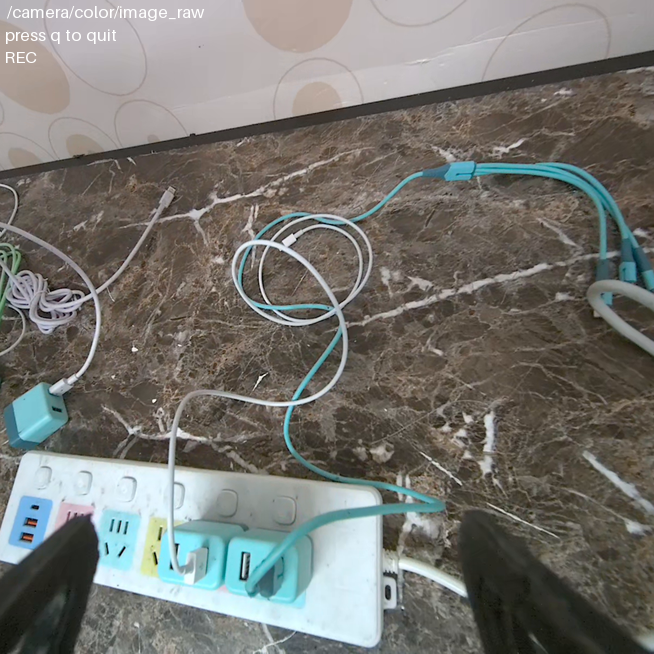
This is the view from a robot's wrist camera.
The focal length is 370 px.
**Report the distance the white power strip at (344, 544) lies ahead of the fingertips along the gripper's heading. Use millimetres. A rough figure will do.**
~81 mm

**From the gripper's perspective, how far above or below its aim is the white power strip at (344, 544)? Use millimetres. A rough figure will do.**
down: 126 mm

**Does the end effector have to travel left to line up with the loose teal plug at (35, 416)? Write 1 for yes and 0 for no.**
1

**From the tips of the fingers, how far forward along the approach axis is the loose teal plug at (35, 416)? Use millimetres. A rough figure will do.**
~202 mm

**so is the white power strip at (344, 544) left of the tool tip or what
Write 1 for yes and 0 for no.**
0

